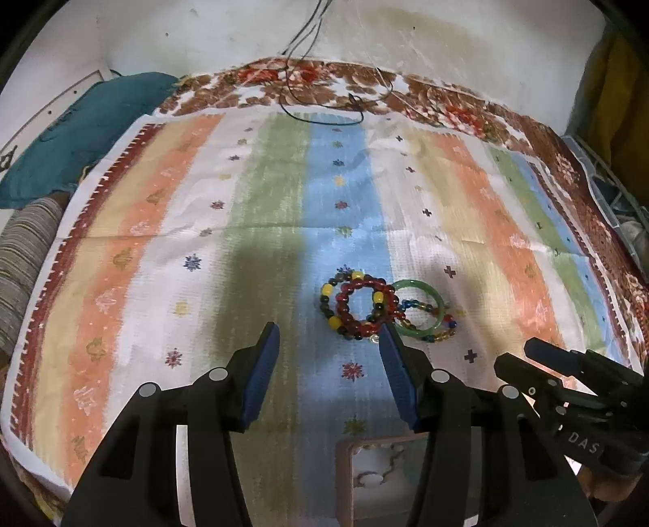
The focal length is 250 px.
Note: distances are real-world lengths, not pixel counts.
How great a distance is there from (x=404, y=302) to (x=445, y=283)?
0.219ft

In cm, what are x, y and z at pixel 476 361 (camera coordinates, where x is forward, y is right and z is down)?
(24.0, 17.3, 11.0)

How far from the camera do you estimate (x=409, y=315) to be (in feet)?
0.886

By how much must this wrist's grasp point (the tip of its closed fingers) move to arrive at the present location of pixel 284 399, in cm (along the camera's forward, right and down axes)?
(7.7, -4.1, 8.9)

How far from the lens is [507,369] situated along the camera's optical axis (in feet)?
0.389

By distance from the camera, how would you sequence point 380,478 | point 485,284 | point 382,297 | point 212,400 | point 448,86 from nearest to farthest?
point 212,400, point 380,478, point 382,297, point 485,284, point 448,86

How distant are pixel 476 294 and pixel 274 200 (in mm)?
311

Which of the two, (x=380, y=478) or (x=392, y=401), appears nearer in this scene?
(x=380, y=478)

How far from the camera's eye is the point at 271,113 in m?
0.511

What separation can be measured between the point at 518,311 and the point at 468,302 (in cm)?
9.9

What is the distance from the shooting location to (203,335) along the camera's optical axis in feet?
0.755

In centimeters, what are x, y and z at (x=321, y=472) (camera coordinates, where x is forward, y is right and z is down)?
(17.0, -0.6, 18.6)

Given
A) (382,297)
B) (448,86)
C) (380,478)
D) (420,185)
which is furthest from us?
(448,86)

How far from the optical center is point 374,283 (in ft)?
0.920

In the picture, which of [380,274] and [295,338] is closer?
[295,338]

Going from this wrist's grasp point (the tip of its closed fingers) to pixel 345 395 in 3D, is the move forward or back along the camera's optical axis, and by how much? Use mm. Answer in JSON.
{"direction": "forward", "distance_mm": 87}

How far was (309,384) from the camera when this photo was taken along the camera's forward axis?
220mm

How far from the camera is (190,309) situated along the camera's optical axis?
24.3cm

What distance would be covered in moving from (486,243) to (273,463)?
0.412 m

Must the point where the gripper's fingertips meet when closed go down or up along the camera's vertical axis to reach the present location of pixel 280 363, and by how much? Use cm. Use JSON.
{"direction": "down", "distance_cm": 5.9}

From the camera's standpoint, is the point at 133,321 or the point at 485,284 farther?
the point at 485,284

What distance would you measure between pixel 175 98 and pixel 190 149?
0.361 m

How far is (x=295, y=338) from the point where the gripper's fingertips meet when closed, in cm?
12.5

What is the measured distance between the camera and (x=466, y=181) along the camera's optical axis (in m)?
0.439

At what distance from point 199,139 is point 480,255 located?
579 mm

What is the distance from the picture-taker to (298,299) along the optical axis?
0.887ft

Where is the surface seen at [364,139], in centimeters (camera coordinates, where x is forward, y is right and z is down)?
(47.0, 7.4, -26.9)
